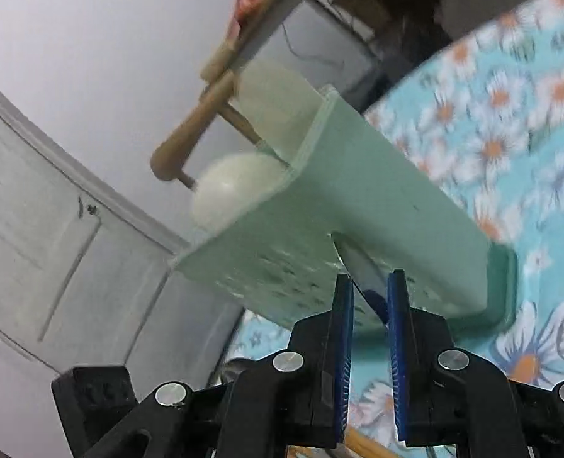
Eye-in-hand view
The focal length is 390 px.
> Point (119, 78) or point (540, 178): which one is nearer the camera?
point (540, 178)
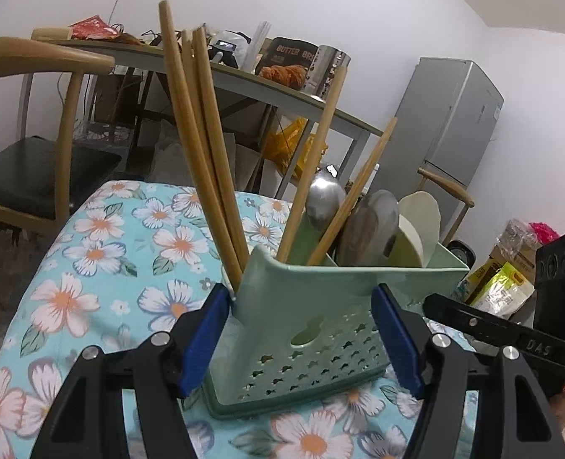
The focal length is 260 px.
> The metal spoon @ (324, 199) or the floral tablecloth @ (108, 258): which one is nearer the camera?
the metal spoon
